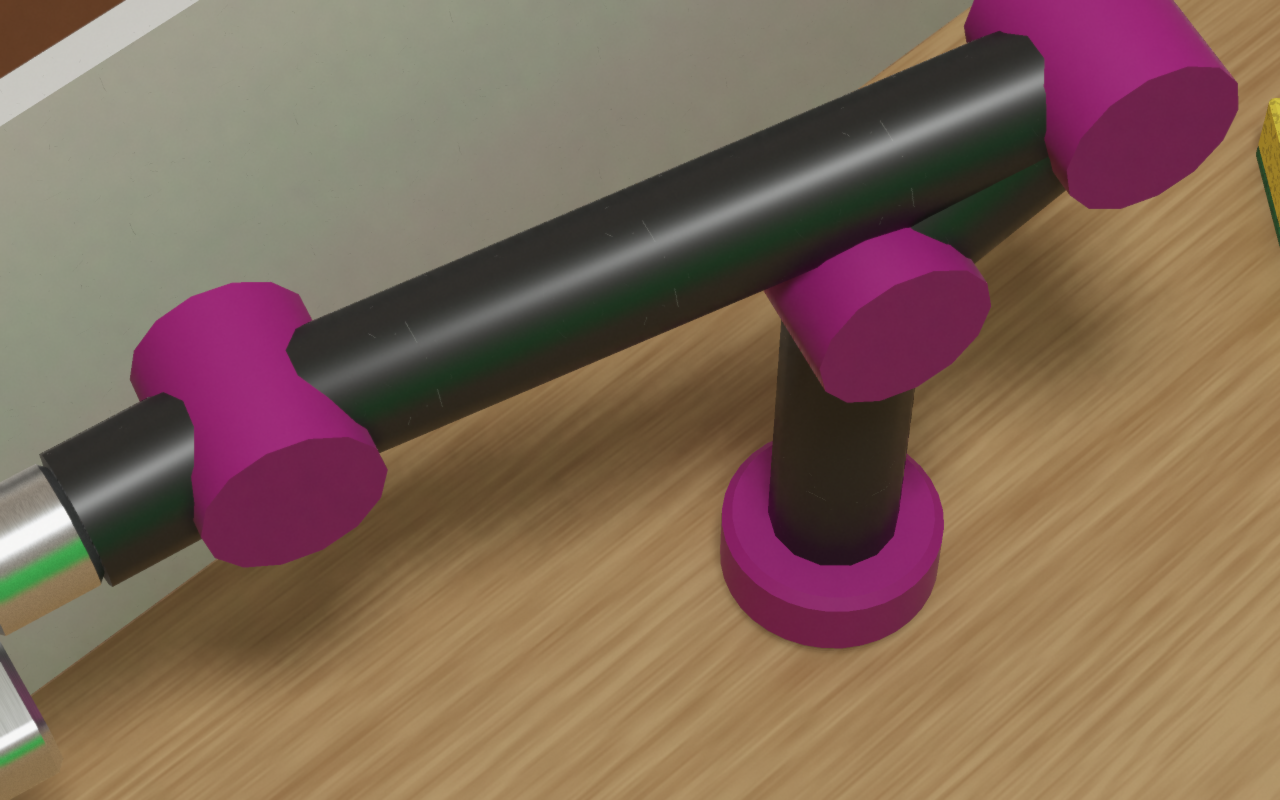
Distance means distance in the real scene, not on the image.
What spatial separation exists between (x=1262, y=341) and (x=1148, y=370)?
0.053 meters

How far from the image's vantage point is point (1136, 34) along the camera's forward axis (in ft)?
3.336

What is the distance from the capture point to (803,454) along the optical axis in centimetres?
113.9

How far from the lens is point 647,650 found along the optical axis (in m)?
1.208

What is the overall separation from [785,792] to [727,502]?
11.9 centimetres

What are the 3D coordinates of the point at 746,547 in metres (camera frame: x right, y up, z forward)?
(0.042, -0.058, 1.196)

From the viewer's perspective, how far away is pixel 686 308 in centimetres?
103.7

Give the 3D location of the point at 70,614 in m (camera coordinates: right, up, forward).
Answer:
(-0.268, -0.101, 1.433)

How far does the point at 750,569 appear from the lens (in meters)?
1.192

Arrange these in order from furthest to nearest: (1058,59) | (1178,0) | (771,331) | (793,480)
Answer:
(1178,0), (771,331), (793,480), (1058,59)

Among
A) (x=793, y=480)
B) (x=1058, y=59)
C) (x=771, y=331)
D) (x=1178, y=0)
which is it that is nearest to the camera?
(x=1058, y=59)

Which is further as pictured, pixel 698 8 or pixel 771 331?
pixel 698 8

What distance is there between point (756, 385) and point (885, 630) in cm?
13.6

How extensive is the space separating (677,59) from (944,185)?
50.6 cm

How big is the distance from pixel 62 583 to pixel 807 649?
326mm

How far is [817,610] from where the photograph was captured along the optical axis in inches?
46.59

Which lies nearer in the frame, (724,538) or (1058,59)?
(1058,59)

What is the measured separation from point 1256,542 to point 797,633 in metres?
0.196

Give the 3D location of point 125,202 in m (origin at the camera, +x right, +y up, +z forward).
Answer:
(-0.214, 0.082, 1.268)

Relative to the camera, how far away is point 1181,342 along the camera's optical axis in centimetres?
130.1

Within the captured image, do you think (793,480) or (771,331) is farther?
(771,331)

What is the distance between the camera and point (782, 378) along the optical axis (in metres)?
1.124

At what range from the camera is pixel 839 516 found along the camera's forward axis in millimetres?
1163
